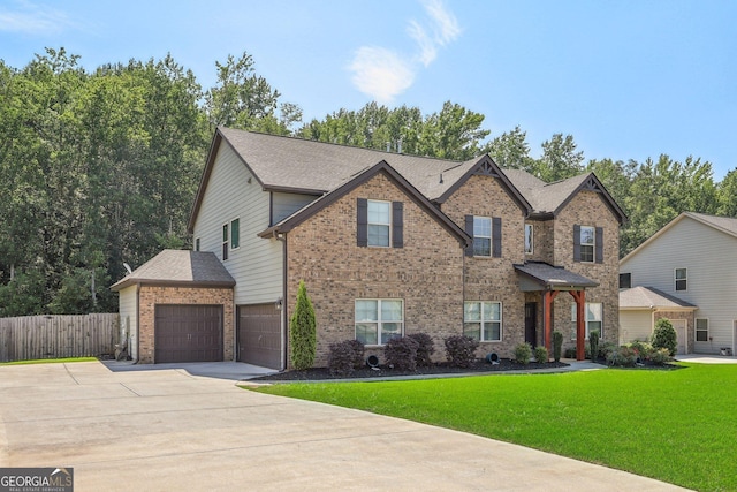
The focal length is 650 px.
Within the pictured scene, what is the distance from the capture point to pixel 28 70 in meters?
42.4

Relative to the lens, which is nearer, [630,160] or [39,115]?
[39,115]

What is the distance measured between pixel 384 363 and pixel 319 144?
398 inches

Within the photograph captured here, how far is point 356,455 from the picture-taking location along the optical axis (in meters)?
8.11

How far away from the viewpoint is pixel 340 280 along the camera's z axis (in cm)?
2014

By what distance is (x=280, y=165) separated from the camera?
22.6 m

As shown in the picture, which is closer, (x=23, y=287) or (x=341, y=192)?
(x=341, y=192)

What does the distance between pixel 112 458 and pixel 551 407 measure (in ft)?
24.8

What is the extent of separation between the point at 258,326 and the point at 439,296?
6.14 meters

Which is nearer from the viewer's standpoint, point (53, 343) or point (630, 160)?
point (53, 343)

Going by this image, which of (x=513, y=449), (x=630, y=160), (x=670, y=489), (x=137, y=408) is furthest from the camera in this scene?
(x=630, y=160)

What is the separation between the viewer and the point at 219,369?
20.4 metres

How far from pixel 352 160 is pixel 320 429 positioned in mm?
16609

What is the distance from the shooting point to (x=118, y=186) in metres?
37.5

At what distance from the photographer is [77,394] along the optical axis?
14.2 m

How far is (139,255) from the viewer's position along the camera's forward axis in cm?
3806

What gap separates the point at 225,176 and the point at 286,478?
64.7 ft

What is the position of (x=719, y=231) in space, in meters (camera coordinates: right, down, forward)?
(17.49, -0.75, 32.50)

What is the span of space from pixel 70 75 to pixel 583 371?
34454 millimetres

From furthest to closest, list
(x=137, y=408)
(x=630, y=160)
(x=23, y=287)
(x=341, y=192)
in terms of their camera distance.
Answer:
(x=630, y=160) > (x=23, y=287) > (x=341, y=192) > (x=137, y=408)

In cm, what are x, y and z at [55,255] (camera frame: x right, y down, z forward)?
(-1774, 52, 3697)

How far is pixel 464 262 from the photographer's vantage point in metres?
23.5

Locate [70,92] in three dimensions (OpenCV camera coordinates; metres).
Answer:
(-17.66, -9.09, 38.66)
